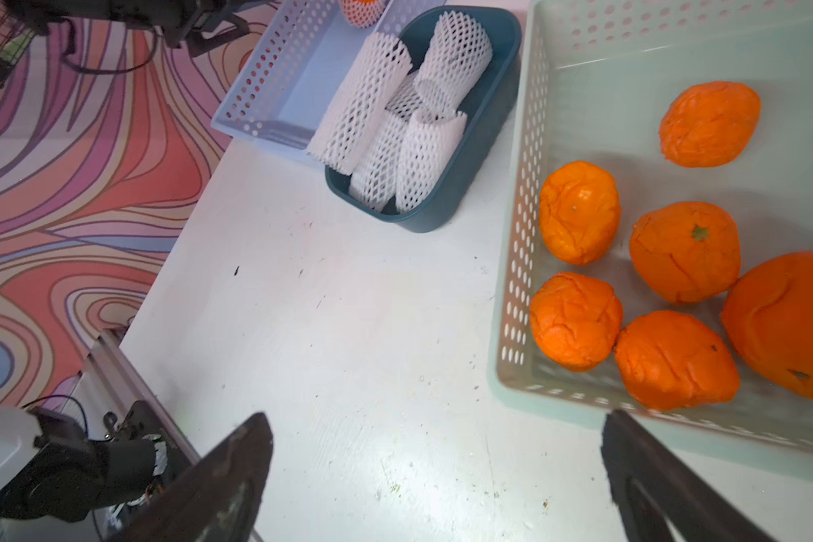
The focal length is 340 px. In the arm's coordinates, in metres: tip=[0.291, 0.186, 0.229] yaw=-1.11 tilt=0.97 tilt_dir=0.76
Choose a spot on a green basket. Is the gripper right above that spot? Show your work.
Green basket: pixel (519, 195)
Where the gripper would land: (548, 420)
Error right in the image ~ 0.006 m, after correcting for the viewing angle (in raw pixels, the point is left of the landing spot)
Error up in the image ~ 0.151 m
Image right, in the arm's axes = (cos(yaw), sin(yaw)) = (cos(-1.11), sin(-1.11)) = (0.445, -0.896)
Image up, in the arm's axes = (-sin(yaw), cos(yaw)) = (0.896, 0.445)
Move = error right * image right + error up * image up = 0.006 * (0.445, -0.896) + 0.151 * (0.896, 0.445) = (0.138, 0.062) m
New position = tip + move = (0.291, 0.186) + (0.138, 0.062) = (0.429, 0.248) m
Distance to move = sqrt(0.138**2 + 0.062**2) = 0.151 m
Lined up (within 0.02 m)? 0.151 >= 0.02, so no
